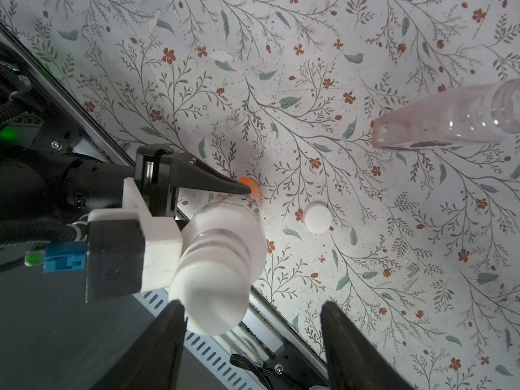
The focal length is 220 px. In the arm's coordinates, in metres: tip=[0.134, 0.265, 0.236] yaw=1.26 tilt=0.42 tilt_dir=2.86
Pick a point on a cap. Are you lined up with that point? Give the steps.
Cap: pixel (210, 300)
Spot straight below the gripper: (254, 303)
Offset right in the image ≈ -0.021 m
Offset up in the image ≈ 0.003 m
Image right, in the arm's axes = (cos(yaw), sin(yaw)) = (cos(1.26), sin(1.26)) = (0.306, 0.952)
Image up, in the arm's axes = (-sin(yaw), cos(yaw)) = (-0.952, 0.306)
Move = offset right * image right + offset up * image up = -0.021 * (0.306, 0.952) + 0.003 * (-0.952, 0.306) = (-0.009, -0.019) m
Target = tip + move = (0.134, 0.265) + (-0.009, -0.019) = (0.125, 0.246) m
Distance to move = sqrt((-0.009)^2 + (-0.019)^2) = 0.021 m
Lined up (within 0.02 m)? 0.021 >= 0.02, so no
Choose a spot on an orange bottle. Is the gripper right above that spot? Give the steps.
Orange bottle: pixel (227, 233)
Spot straight below the gripper: (254, 303)
Offset right in the image ≈ -0.017 m
Offset up in the image ≈ 0.026 m
Image right, in the arm's axes = (cos(yaw), sin(yaw)) = (cos(1.26), sin(1.26)) = (0.306, 0.952)
Image up, in the arm's axes = (-sin(yaw), cos(yaw)) = (-0.952, 0.306)
Move = offset right * image right + offset up * image up = -0.017 * (0.306, 0.952) + 0.026 * (-0.952, 0.306) = (-0.030, -0.008) m
Target = tip + move = (0.134, 0.265) + (-0.030, -0.008) = (0.104, 0.257) m
Distance to move = sqrt((-0.030)^2 + (-0.008)^2) = 0.031 m
Lined up (within 0.02 m)? 0.031 >= 0.02, so no
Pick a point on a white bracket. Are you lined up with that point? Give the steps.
White bracket: pixel (159, 236)
Spot straight below the gripper: (254, 303)
Offset right in the image ≈ -0.053 m
Offset up in the image ≈ 0.026 m
Image right, in the arm's axes = (cos(yaw), sin(yaw)) = (cos(1.26), sin(1.26)) = (0.306, 0.952)
Image up, in the arm's axes = (-sin(yaw), cos(yaw)) = (-0.952, 0.306)
Move = offset right * image right + offset up * image up = -0.053 * (0.306, 0.952) + 0.026 * (-0.952, 0.306) = (-0.041, -0.042) m
Target = tip + move = (0.134, 0.265) + (-0.041, -0.042) = (0.093, 0.223) m
Distance to move = sqrt((-0.041)^2 + (-0.042)^2) = 0.059 m
Lined up (within 0.02 m)? 0.059 >= 0.02, so no
